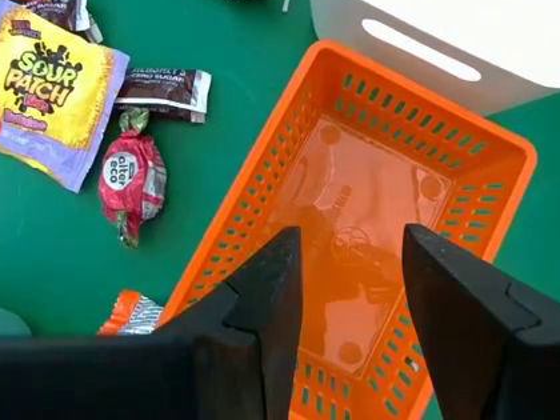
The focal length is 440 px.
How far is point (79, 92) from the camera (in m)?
0.23
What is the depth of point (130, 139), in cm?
22.8
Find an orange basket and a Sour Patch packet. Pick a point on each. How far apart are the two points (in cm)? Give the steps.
Orange basket: pixel (376, 159), depth ≈ 24.5 cm
Sour Patch packet: pixel (35, 111), depth ≈ 22.9 cm
Offset in the image plane ≈ 18.5 cm
Depth offset = 24.5 − 22.9 = 1.6 cm
Straight-line distance = √(offset in the image plane² + depth offset²) = √(18.5² + 1.6²) = 18.6 cm
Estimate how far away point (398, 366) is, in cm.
20.4
